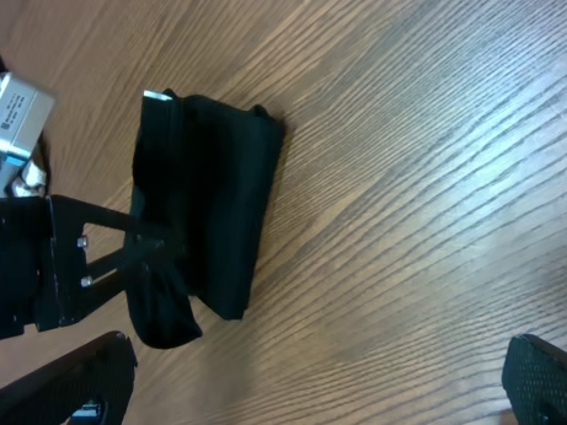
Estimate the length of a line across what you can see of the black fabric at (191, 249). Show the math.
True size ≈ 24.2 cm
Edges: (176, 345), (215, 103)
Size in pixels = √((215 − 176)² + (345 − 103)²) = 245 px
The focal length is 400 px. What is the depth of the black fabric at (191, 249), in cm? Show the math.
Distance from the camera = focal length × true size ÷ size in pixels = 400 × 24.2 ÷ 245 = 39.5 cm
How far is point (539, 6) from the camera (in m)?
0.245
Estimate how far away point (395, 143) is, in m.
0.301
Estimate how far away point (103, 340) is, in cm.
8.4
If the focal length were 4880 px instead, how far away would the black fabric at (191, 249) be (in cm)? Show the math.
Distance from the camera = focal length × true size ÷ size in pixels = 4880 × 24.2 ÷ 245 = 482.0 cm
